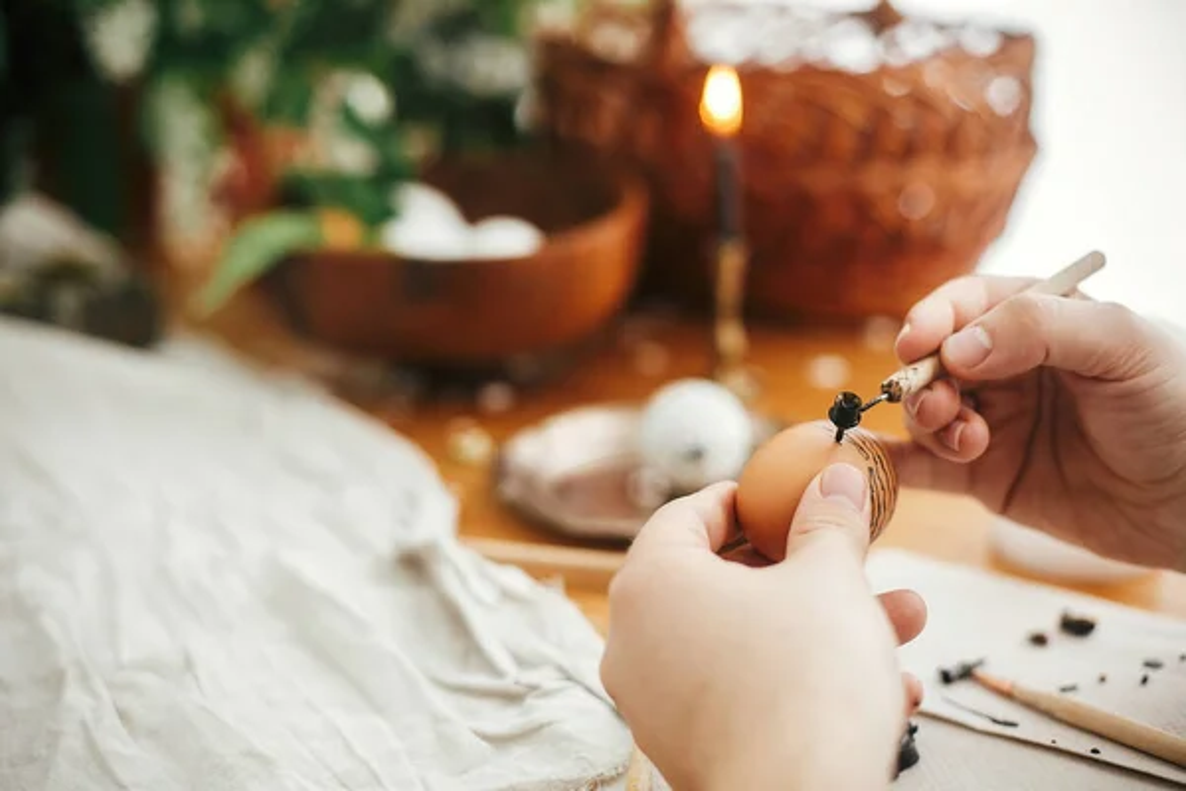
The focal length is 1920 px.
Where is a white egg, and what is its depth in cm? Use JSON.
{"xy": [694, 434], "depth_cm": 87.5}
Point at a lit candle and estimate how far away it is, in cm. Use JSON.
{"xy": [728, 224], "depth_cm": 95.9}
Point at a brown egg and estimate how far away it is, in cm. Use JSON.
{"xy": [797, 471], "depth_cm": 66.0}
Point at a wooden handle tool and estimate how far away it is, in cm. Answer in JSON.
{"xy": [935, 366], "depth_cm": 69.9}
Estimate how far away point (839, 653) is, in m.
0.60
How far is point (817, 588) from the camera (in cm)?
60.8
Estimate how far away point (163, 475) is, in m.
0.89
